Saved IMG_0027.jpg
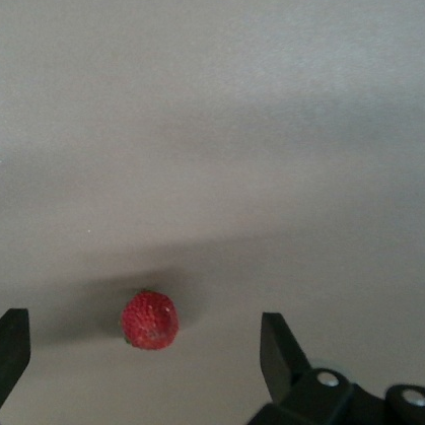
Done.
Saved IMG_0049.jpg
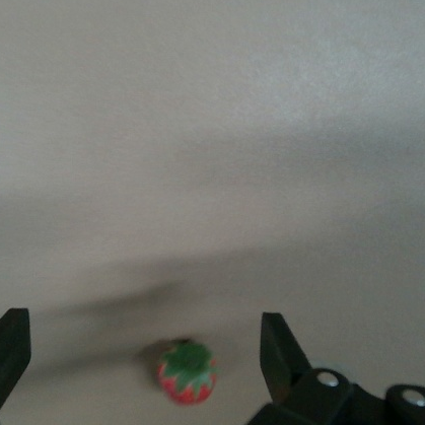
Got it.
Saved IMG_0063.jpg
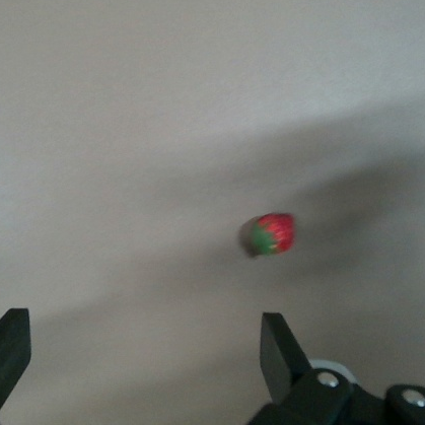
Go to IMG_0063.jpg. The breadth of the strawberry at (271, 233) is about 3.4 centimetres.
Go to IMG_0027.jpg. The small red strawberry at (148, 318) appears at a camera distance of 20.0 centimetres.
